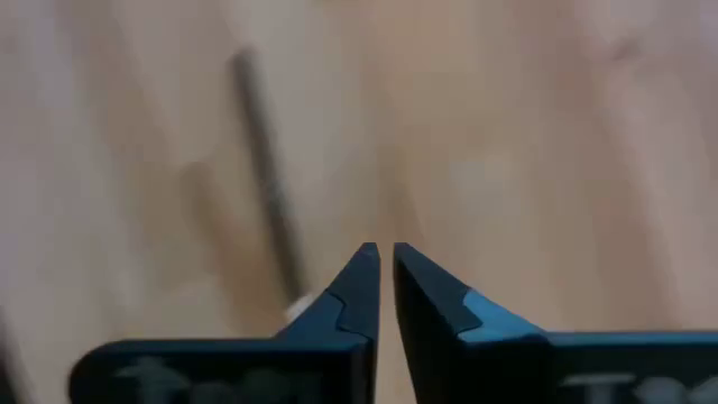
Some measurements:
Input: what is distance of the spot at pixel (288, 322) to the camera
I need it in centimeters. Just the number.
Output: 15.4
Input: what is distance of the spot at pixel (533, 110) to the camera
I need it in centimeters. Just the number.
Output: 14.6
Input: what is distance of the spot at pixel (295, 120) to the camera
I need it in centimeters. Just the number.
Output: 15.0
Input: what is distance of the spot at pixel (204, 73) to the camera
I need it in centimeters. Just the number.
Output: 15.1
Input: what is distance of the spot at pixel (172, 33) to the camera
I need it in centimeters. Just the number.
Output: 15.0
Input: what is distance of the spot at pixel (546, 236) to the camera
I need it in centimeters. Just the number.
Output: 14.8
